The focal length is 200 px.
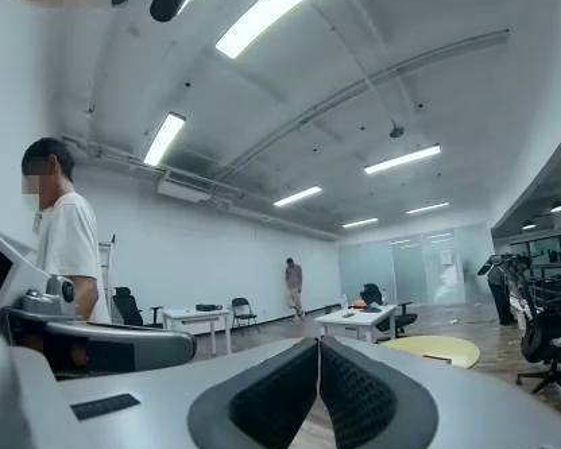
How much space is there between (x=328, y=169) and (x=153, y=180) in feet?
12.722

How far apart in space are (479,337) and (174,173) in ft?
19.369

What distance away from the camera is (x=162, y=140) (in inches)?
95.30

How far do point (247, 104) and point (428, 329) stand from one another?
16.060ft

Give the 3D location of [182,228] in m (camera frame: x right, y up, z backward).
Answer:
(-2.116, -0.071, -4.335)

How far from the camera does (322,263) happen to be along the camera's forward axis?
722.1 centimetres

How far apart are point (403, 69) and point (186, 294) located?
5.185 metres

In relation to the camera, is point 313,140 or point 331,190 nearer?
point 313,140

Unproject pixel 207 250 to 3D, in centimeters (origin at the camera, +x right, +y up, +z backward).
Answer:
(-167.6, -56.4, -460.0)

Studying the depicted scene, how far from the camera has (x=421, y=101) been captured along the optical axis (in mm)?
2437

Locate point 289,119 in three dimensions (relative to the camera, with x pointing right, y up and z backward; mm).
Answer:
(90, 1576, -2900)

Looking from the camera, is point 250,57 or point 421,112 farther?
point 421,112

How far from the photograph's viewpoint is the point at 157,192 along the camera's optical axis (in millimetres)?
4111

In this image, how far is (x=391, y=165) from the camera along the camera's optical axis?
2.817 m

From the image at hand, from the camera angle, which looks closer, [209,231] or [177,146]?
[177,146]

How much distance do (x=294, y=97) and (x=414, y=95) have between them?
1801 millimetres

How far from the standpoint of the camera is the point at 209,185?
4.195 m

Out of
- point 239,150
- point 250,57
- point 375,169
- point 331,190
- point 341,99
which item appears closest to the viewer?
point 250,57

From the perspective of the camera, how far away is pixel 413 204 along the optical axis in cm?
574.1

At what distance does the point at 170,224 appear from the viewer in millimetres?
4176

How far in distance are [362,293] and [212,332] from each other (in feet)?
8.354

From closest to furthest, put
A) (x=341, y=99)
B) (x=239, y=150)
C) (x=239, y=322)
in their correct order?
(x=341, y=99) < (x=239, y=150) < (x=239, y=322)

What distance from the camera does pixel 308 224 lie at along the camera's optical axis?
22.395ft
